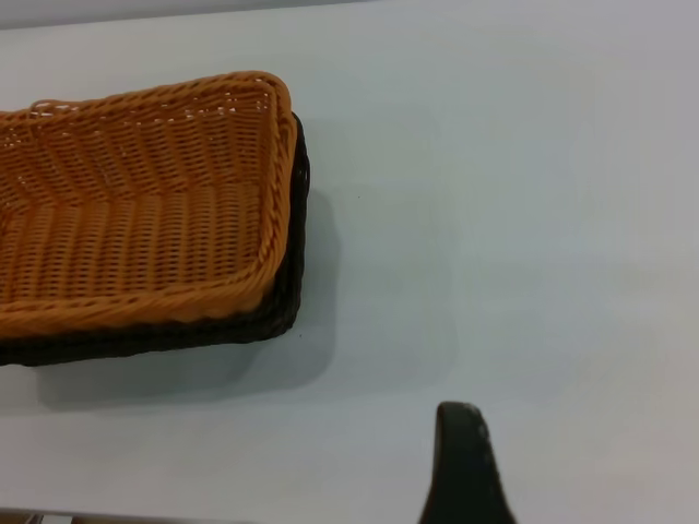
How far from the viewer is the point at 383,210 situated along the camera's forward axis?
0.565 m

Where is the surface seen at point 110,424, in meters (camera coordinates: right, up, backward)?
(-0.174, -0.118, -0.502)

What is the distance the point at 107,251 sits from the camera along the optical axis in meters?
0.548

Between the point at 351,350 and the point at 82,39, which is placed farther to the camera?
the point at 82,39

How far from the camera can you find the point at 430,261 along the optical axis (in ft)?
1.747

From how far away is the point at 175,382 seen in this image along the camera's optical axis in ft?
1.679

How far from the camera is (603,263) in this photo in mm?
511

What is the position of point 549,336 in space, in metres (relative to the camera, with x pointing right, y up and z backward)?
(0.151, -0.051, -0.488)

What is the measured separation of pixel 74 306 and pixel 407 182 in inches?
11.50

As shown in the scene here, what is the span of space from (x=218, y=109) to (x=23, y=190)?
193 mm

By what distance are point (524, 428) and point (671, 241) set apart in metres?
0.190

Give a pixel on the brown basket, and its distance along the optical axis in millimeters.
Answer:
(131, 209), 570 millimeters

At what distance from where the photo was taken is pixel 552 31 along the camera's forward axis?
0.644 metres

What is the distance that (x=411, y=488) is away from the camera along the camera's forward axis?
448mm

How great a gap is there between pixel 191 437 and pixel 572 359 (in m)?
0.281

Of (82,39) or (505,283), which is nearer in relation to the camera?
(505,283)

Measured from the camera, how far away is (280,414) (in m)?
0.487

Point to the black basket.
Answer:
[287, 284]
